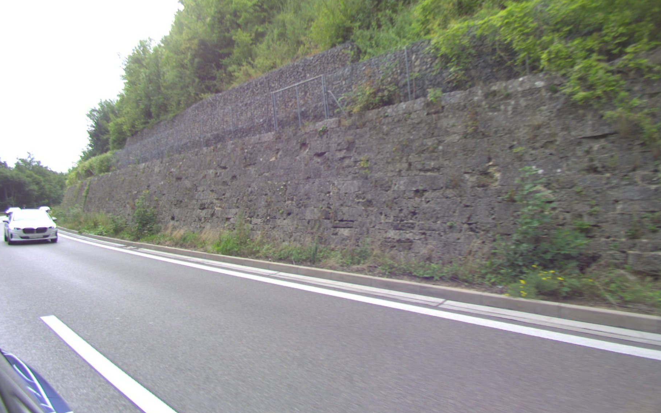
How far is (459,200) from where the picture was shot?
7087 millimetres

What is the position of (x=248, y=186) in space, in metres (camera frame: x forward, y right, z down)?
(11.85, -2.71, -0.64)

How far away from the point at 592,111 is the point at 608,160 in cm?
88

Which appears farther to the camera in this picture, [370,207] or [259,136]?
[259,136]

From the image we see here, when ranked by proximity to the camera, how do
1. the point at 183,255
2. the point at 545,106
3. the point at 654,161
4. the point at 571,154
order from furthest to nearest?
1. the point at 183,255
2. the point at 545,106
3. the point at 571,154
4. the point at 654,161

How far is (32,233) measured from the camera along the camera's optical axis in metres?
17.6

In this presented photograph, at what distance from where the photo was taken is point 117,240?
56.3ft

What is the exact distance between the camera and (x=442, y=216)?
722cm

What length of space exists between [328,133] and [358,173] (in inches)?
67.7

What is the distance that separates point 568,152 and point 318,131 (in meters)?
6.10

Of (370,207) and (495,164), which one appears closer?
(495,164)

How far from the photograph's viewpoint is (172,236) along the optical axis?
14.4m

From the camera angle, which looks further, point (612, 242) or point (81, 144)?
point (81, 144)

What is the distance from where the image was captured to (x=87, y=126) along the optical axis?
114 ft

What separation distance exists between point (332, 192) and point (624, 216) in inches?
229

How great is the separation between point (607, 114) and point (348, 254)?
5.33 meters

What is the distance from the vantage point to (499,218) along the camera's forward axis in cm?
655

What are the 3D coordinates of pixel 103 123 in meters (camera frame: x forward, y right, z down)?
(33.38, -21.33, -7.56)

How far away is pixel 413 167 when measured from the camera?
798 cm

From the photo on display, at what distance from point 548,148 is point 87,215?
24938mm

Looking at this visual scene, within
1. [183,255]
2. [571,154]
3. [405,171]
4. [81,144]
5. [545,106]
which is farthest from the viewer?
[81,144]

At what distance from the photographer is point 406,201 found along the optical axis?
25.8ft

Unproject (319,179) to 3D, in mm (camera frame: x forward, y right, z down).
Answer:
(9748, -309, -711)
